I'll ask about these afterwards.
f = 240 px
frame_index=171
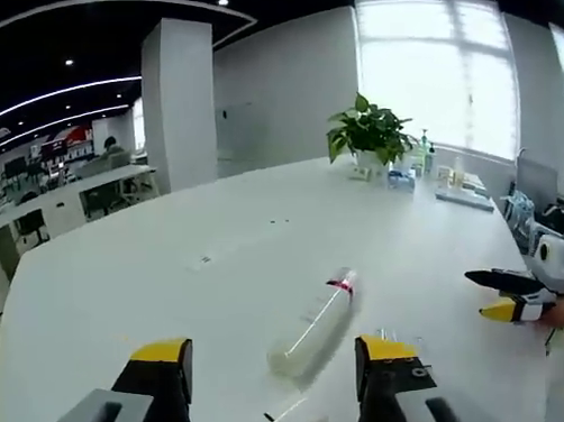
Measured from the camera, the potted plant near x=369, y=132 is ninety-one centimetres away.
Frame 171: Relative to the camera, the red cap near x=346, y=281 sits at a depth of twenty-eight centimetres.
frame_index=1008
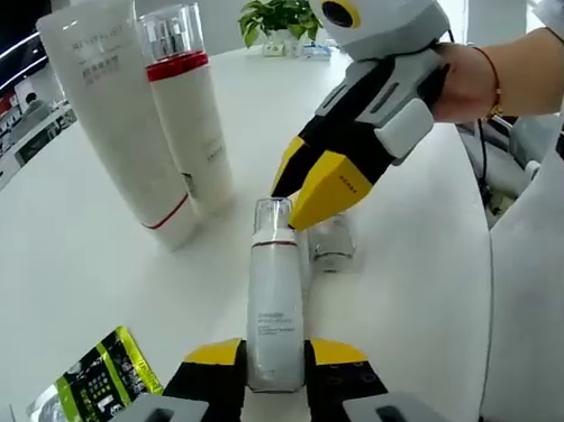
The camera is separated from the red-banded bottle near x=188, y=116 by fourteen centimetres.
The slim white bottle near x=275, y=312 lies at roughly ten centimetres from the camera.
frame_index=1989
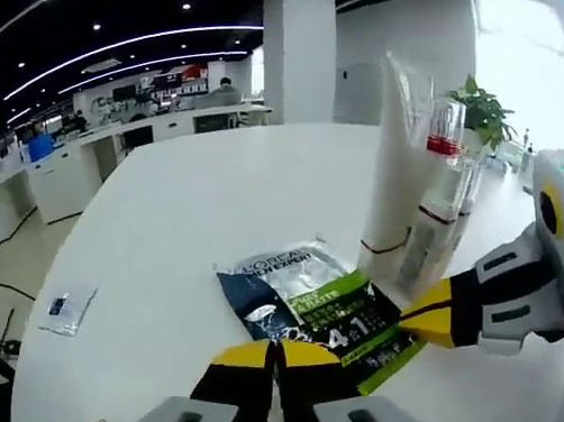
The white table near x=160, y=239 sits twenty-five centimetres from the camera.
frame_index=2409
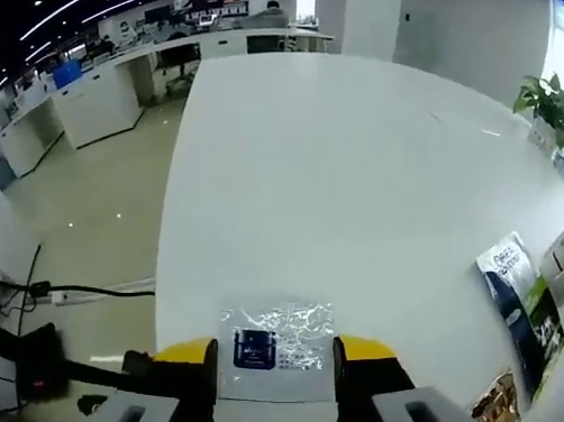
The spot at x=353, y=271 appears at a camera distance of fifteen centimetres.
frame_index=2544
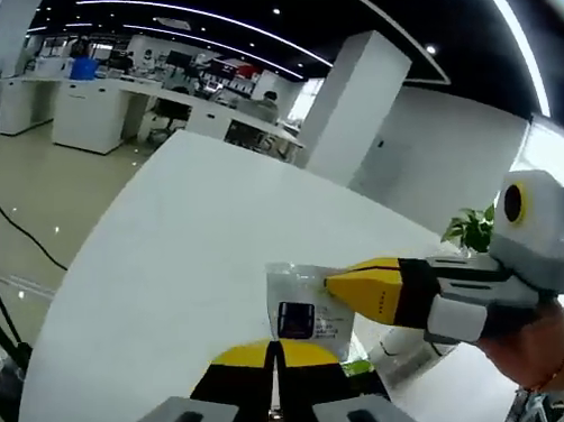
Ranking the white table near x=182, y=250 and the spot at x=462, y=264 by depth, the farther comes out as the white table near x=182, y=250.
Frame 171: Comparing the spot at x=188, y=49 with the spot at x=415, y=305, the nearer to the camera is the spot at x=415, y=305.
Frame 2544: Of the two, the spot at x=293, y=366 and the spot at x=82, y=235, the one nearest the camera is the spot at x=293, y=366.
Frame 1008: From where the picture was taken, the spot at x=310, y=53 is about seventy-four centimetres away.
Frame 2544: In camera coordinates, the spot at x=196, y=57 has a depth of four hundred eleven centimetres.
